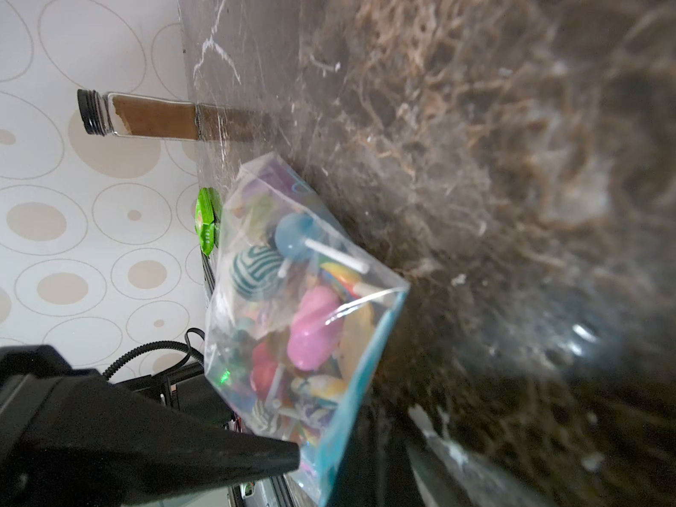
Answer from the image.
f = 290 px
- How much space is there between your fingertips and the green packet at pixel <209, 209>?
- roughly 14.1 inches
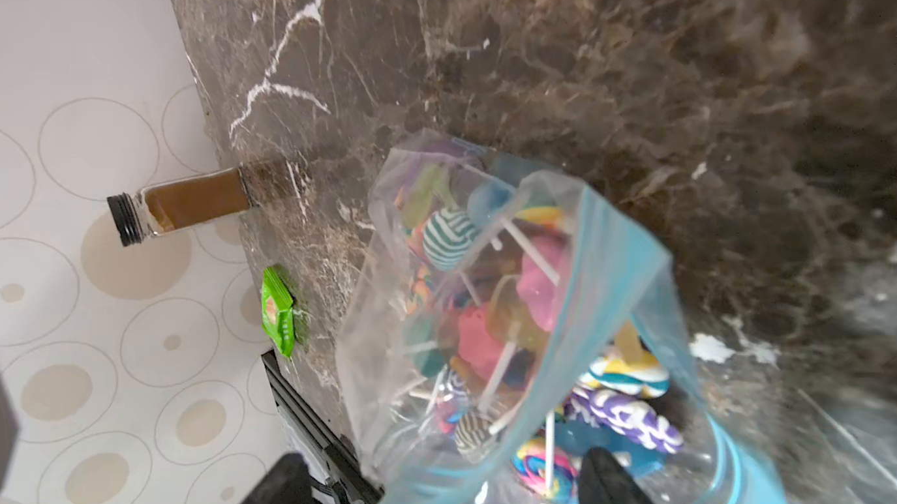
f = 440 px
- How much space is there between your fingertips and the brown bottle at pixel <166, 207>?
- roughly 14.9 inches
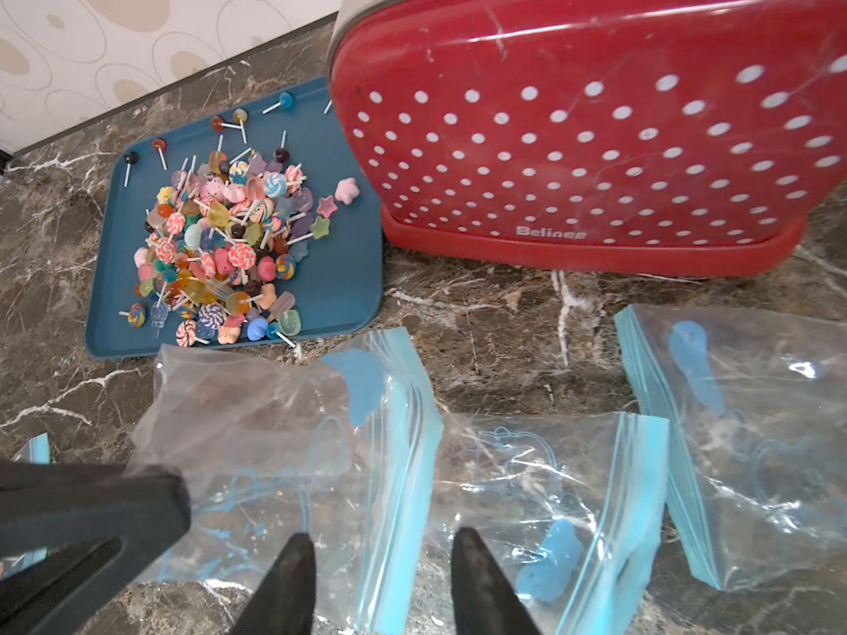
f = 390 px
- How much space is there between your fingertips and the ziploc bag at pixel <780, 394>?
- roughly 11.3 inches
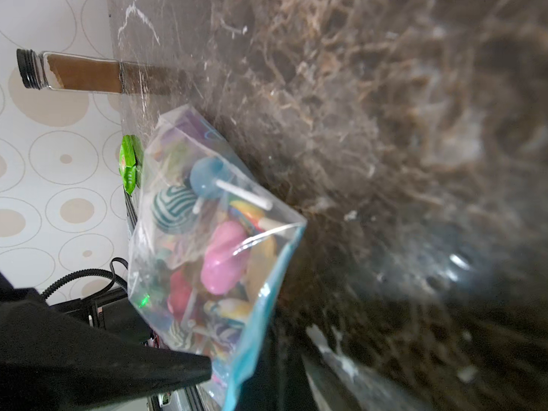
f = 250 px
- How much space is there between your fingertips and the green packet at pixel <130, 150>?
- roughly 14.3 inches
